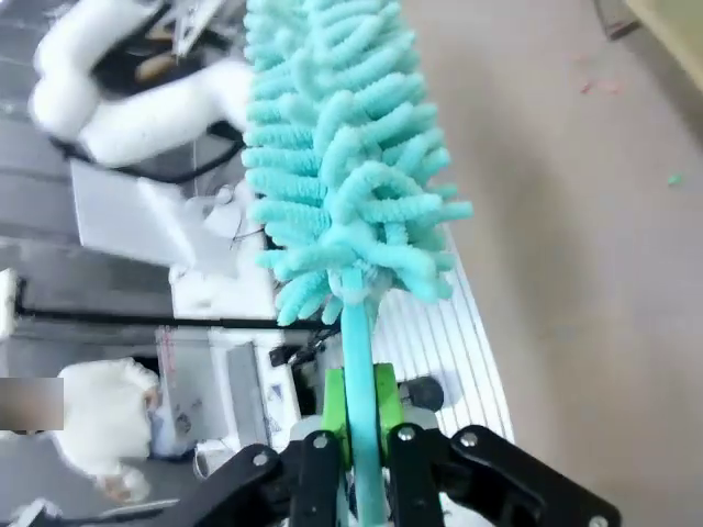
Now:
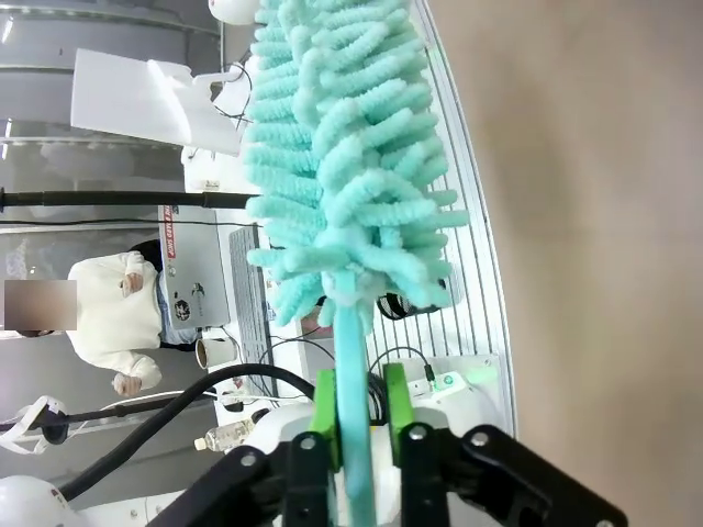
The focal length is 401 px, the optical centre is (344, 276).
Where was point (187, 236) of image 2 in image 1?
[184, 354]
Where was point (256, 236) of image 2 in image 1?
[253, 355]
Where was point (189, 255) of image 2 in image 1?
[187, 372]
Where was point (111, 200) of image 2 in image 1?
[140, 319]
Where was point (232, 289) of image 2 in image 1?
[226, 405]
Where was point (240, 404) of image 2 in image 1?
hidden
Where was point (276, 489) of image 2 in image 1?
on the gripper
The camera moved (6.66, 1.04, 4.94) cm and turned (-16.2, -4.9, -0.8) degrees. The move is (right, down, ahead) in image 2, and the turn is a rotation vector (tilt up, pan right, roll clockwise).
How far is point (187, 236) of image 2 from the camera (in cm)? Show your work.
Same point in image 1: (184, 354)
Lens distortion: too large to triangulate
Estimated depth ≈ 93.4 cm
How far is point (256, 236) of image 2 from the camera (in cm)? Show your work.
Same point in image 1: (253, 355)
Lens distortion: small
With the camera's turn undone = (253, 355) rotated by (16.2, 4.9, 0.8) degrees = (289, 239)
Parallax in x = 289 − 256 = 33 px
Pixels from centre = 289 − 344 = -55 px
Depth = (focal length × move right − pixels from centre × move ahead) / parallax = (401 × 6.66 − (-55) × 4.94) / 33 = (2670.66 − (-271.7)) / 33 = 2942.36 / 33 = 89.2 cm
